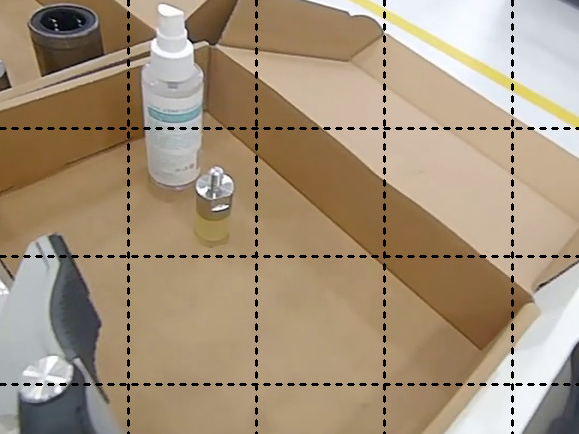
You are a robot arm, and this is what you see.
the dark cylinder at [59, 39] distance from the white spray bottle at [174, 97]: 127 mm.
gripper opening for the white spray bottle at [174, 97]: 39 mm.
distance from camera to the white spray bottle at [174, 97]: 332 mm.
